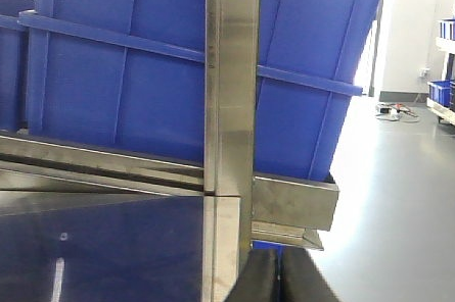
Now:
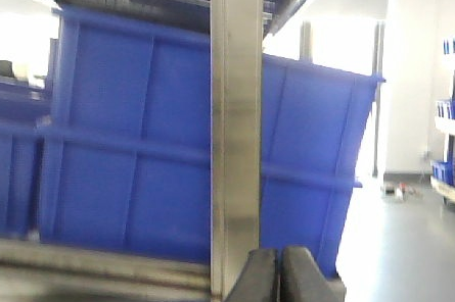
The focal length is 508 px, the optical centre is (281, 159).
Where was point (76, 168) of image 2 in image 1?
[63, 62]
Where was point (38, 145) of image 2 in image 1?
[23, 37]
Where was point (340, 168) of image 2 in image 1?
[340, 71]
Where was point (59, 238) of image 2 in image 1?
[49, 133]
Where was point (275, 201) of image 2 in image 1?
[271, 103]
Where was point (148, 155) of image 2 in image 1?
[139, 50]
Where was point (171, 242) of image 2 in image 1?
[164, 142]
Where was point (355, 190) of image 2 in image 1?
[353, 98]
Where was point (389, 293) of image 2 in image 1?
[377, 207]
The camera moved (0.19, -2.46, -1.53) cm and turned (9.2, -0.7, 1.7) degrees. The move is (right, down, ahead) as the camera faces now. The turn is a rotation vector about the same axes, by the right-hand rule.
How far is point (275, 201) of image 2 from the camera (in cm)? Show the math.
Same point in image 1: (271, 103)
Lens distortion: small
With the camera's turn undone = (271, 103) rotated by (-9.2, 0.7, -1.7) degrees = (277, 185)
Shift in y = 185 - 201 = -16 px
Pixels from centre = 185 - 159 = 26 px
Depth = (focal length * move down - pixels from centre * move ahead) / shift = (508 * (-2.46) - 26 * (-1.53)) / (-16) = (-1249.68 - (-39.78)) / (-16) = -1209.9 / (-16) = 75.6 cm
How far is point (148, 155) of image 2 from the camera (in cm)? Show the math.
Same point in image 1: (139, 50)
Lens distortion: small
With the camera's turn undone = (139, 50) rotated by (-9.2, 0.7, -1.7) degrees = (147, 137)
Shift in y = 137 - 155 = -18 px
Pixels from centre = 137 - 159 = -22 px
Depth = (focal length * move down - pixels from centre * move ahead) / shift = (508 * (-2.46) - (-22) * (-1.53)) / (-18) = (-1249.68 - 33.66) / (-18) = -1283.34 / (-18) = 71.3 cm
